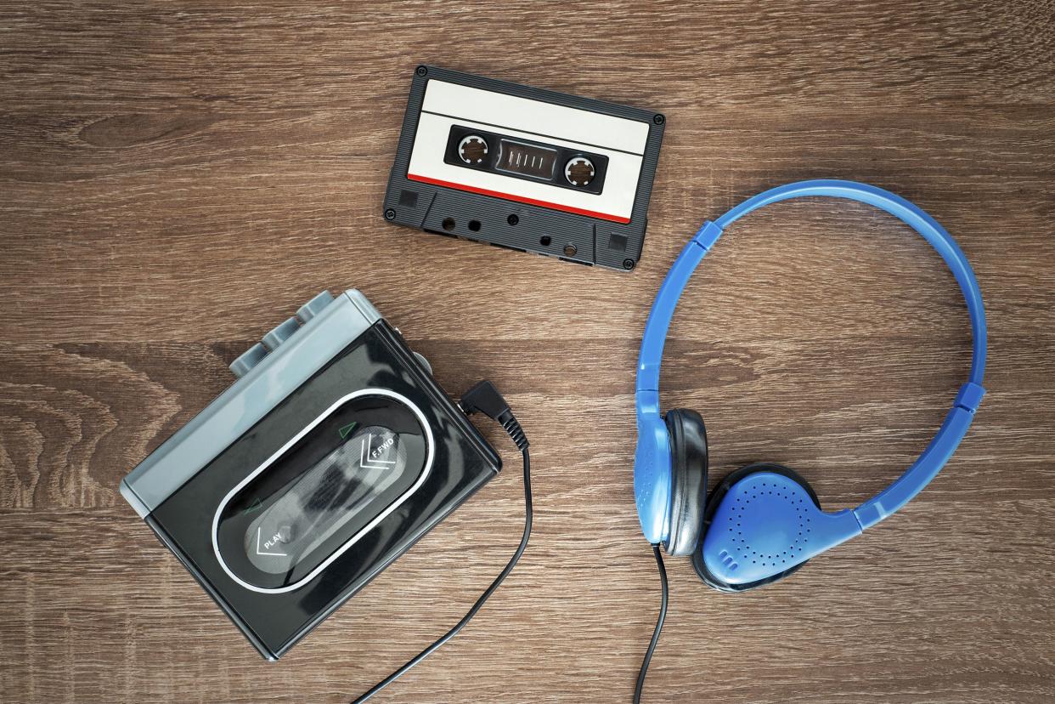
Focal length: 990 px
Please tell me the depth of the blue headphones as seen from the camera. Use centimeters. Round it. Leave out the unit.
39

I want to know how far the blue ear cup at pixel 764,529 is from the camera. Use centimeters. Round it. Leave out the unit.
38

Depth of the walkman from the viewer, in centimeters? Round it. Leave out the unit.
37

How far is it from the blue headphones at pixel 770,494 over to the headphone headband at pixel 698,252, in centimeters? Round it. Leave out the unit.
10

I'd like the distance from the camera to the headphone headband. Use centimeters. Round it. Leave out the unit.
38

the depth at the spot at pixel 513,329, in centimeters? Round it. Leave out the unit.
41

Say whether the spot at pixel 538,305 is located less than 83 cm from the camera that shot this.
yes

